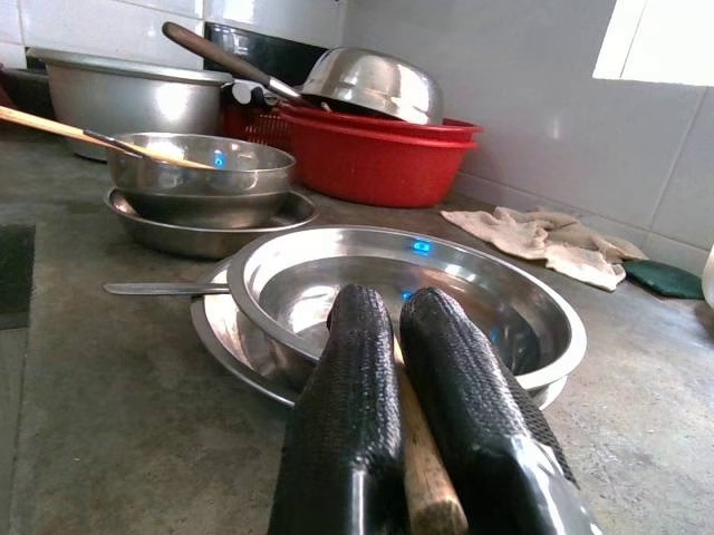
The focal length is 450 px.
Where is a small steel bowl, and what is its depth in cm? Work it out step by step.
Pixel: (239, 194)
Edges: (111, 173), (287, 189)
Size in pixels = √((287 - 111)² + (189 - 173)²) = 177 px
Physical size ≈ 13.1 cm
Depth = focal length · physical size / size in pixels = 450 · 13.1 / 177 = 33.3 cm
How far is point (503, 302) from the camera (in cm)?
25.0
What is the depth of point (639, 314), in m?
0.372
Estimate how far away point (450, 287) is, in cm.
26.6
